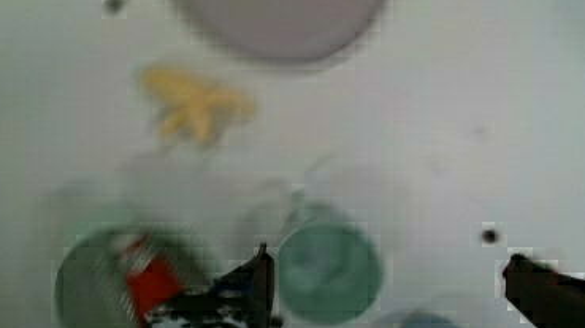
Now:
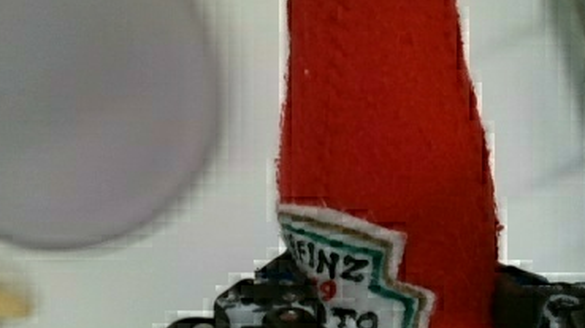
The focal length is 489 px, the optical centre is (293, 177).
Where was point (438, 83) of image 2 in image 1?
out of view
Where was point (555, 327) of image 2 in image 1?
on the gripper
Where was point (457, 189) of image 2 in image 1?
out of view
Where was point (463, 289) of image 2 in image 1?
out of view
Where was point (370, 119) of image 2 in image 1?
out of view
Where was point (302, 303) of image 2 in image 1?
on the gripper
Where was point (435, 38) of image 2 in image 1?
out of view
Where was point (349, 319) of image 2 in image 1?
out of view
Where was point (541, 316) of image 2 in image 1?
on the gripper
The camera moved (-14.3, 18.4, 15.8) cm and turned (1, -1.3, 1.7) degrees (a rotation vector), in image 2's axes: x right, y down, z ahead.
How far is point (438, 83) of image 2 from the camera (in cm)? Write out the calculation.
In image 1: out of view, so can't triangulate
Depth ≈ 13.6 cm
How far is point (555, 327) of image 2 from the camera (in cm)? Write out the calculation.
In image 1: it moves with the camera, so can't triangulate
Depth ≈ 11.6 cm
